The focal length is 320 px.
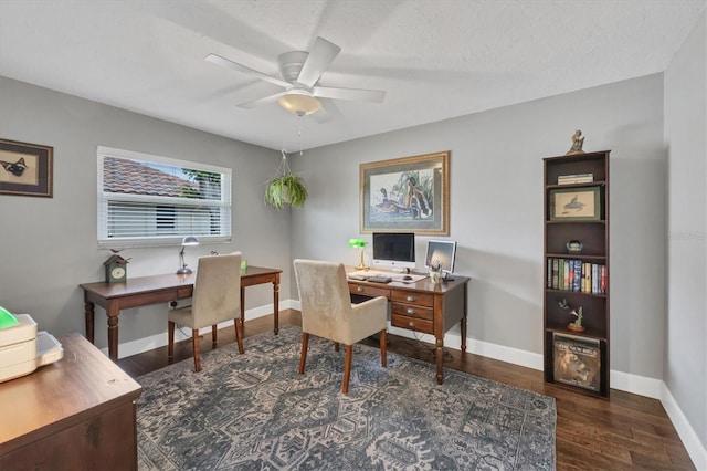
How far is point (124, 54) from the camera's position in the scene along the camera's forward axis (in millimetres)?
2021

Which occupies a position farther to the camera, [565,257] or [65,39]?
[565,257]

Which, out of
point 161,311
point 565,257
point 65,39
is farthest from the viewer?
point 161,311

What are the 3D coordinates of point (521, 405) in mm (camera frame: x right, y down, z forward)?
(1149, 1157, 2162)

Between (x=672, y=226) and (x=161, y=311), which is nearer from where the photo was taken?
(x=672, y=226)

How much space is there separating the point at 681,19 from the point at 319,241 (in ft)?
11.9

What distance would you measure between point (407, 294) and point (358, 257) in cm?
136

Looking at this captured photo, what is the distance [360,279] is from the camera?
2.98 metres

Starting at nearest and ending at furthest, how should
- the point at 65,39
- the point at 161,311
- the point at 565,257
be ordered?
the point at 65,39 → the point at 565,257 → the point at 161,311

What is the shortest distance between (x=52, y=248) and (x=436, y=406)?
128 inches

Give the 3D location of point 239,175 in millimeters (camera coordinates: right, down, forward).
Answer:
(-1439, -758, 3988)

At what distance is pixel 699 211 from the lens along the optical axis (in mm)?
1671

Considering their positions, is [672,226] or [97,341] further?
[97,341]

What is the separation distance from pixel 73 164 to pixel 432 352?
361 cm

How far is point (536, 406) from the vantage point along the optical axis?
2.15 meters

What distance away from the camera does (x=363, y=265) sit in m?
3.69

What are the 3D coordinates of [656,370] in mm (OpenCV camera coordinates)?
(2192, 978, 2291)

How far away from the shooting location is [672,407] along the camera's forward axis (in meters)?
2.02

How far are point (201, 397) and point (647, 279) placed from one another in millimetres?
3334

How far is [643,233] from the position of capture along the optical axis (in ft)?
7.59

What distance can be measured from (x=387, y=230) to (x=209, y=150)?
225cm

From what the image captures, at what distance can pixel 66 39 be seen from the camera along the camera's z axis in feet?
6.08

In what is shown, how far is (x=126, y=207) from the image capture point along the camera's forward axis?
306cm
